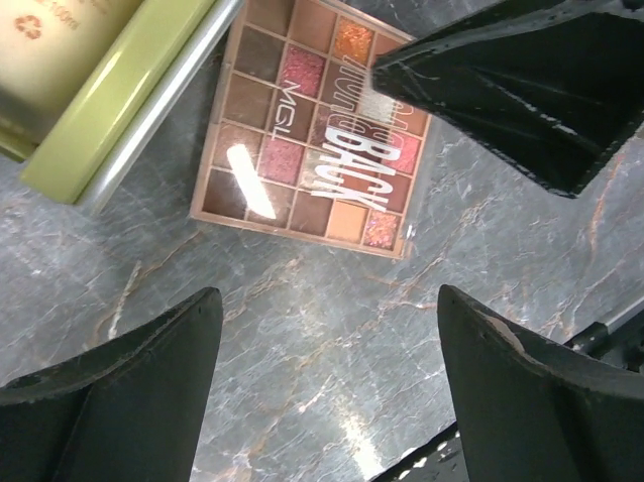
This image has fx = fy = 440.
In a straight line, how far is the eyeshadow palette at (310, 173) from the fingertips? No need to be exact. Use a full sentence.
Right now, the eyeshadow palette is 3 in from the gripper tips.
